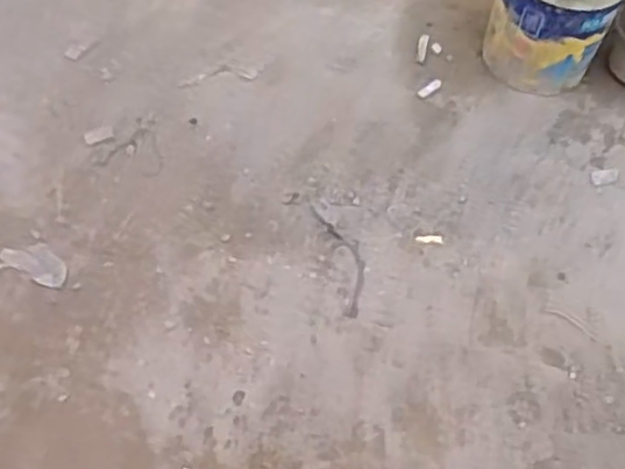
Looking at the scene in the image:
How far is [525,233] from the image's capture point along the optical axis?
1.682 m

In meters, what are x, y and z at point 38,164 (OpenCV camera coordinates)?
(-0.637, -0.163, 1.875)

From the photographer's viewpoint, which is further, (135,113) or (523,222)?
(135,113)

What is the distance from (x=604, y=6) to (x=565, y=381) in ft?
2.599

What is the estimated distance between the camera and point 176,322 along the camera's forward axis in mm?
1654

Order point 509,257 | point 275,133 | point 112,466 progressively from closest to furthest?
1. point 112,466
2. point 509,257
3. point 275,133

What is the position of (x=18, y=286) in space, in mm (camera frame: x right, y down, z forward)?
(-626, 113, 1711)

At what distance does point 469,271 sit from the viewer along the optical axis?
167.6 cm

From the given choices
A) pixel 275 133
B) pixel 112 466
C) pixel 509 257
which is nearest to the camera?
pixel 112 466

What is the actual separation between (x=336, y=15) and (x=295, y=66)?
0.195 metres

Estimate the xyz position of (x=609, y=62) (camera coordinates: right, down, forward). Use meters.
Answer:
(0.726, -0.422, 1.844)

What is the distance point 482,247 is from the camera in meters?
1.689

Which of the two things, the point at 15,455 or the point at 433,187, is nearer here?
the point at 15,455

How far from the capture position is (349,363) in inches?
63.38

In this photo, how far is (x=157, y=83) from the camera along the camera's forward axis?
75.89 inches

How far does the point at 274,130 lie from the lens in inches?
72.90

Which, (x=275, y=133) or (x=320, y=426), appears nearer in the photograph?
(x=320, y=426)

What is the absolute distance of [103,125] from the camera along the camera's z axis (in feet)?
6.234

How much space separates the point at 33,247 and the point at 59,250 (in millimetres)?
61

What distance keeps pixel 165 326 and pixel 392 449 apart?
53.7 cm

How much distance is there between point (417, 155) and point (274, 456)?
2.464 feet

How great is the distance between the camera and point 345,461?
1508 mm

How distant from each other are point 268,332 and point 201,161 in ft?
1.518
